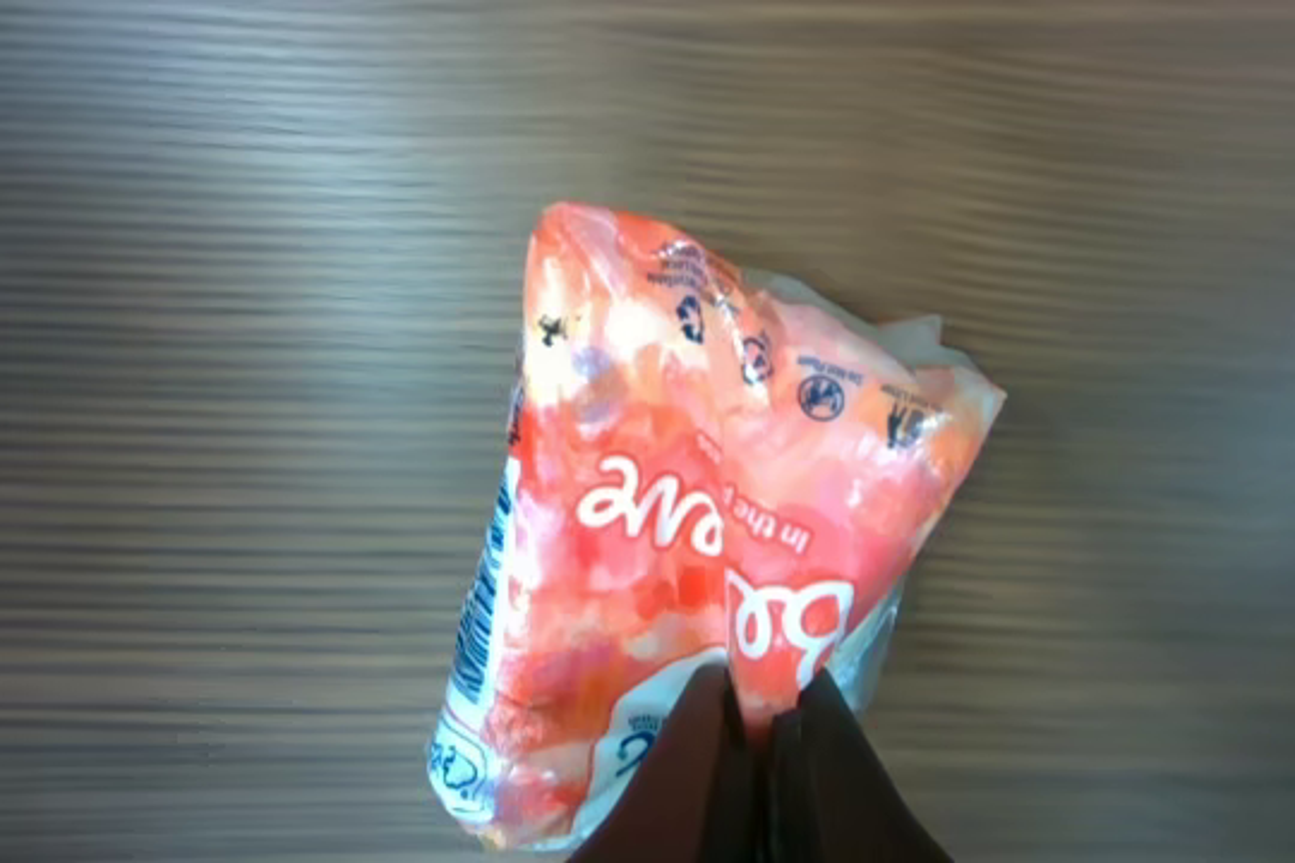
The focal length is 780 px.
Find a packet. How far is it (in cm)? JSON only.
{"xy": [749, 432], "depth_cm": 7.8}
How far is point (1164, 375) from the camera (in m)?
0.111
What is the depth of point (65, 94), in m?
0.101
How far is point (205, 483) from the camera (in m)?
0.108
